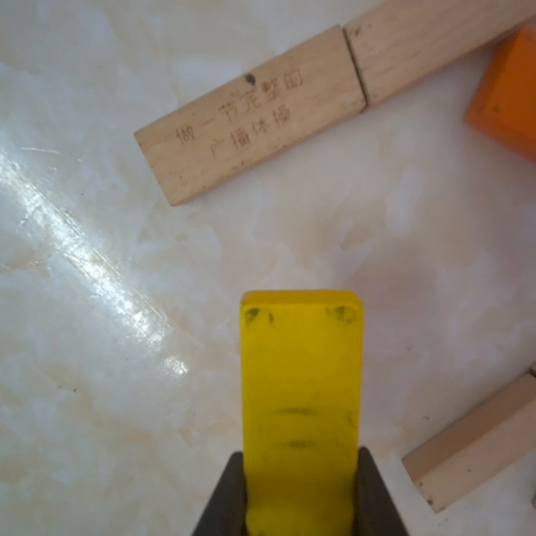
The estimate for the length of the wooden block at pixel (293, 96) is 0.075 m.
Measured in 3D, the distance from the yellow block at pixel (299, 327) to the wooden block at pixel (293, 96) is 0.076 m.
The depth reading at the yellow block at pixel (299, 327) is 0.073 m.
